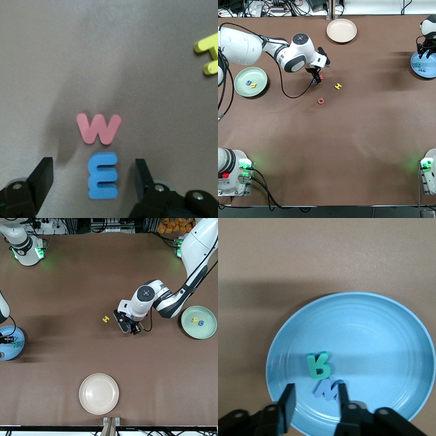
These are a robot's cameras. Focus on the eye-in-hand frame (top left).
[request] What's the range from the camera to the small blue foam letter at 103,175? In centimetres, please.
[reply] 16.0 cm
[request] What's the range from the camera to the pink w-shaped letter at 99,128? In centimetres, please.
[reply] 15.9 cm
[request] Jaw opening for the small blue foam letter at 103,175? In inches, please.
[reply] 0.9 in
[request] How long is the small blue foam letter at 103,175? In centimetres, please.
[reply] 3.8 cm
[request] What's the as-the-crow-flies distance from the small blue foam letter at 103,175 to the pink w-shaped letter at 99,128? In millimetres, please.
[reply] 39 mm
